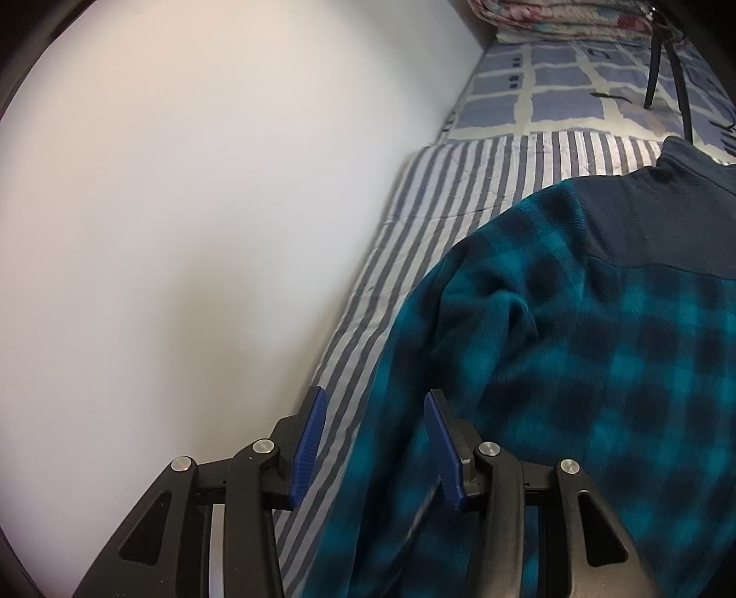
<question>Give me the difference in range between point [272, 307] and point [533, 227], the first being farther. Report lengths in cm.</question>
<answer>Approximately 14.3cm</answer>
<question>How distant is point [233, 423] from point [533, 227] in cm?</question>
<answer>Approximately 39.3cm</answer>
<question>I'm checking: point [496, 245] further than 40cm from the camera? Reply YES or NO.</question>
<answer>NO</answer>
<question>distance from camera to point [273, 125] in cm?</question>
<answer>Approximately 26.9cm</answer>
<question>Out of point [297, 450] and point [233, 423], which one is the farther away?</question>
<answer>Point [233, 423]</answer>
